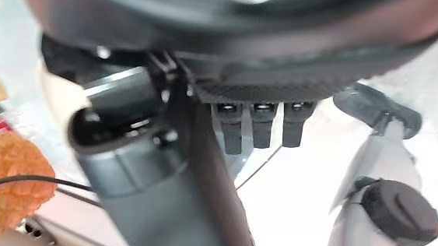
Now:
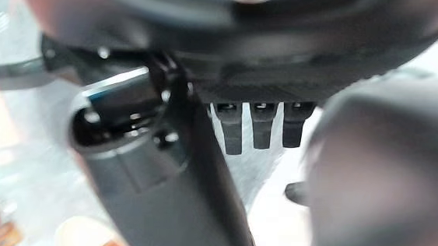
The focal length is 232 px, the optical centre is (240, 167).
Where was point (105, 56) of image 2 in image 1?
on the gripper
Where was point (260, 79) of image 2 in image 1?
on the gripper
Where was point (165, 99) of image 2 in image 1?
on the gripper
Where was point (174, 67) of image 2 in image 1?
on the gripper
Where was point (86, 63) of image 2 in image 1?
on the gripper
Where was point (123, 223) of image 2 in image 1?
on the gripper
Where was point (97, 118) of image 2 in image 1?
on the gripper
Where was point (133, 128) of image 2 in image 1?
on the gripper
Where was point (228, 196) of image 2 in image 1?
on the gripper
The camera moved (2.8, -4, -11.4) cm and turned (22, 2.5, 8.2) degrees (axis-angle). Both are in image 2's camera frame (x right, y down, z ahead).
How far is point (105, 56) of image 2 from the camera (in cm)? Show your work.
Same point in image 1: it moves with the camera, so can't triangulate
Depth by eye: about 4.8 cm
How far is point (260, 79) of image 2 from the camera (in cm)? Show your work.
Same point in image 1: it moves with the camera, so can't triangulate
Depth by eye: about 5.8 cm
